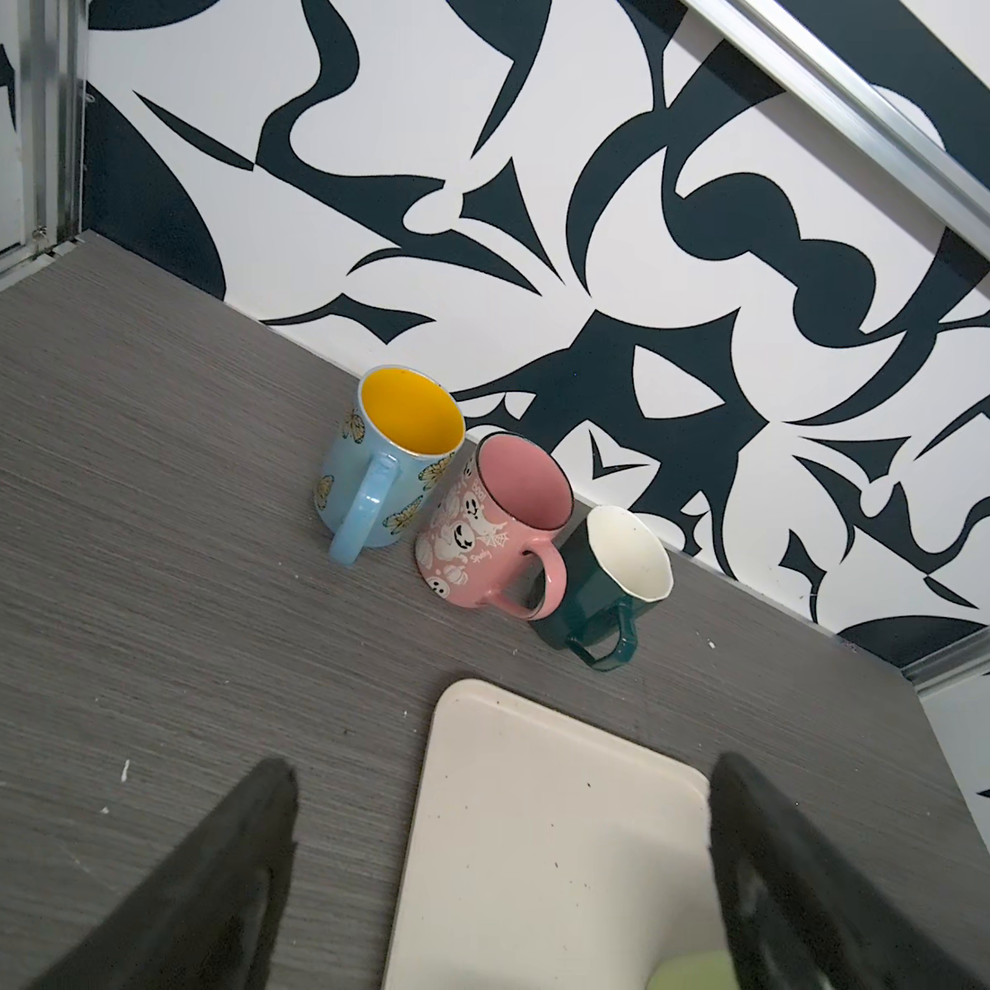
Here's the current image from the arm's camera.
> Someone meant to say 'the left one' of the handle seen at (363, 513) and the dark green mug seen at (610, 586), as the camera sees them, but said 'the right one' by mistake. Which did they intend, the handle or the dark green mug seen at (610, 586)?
The handle.
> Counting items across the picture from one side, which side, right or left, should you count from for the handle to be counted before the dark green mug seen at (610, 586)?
Left.
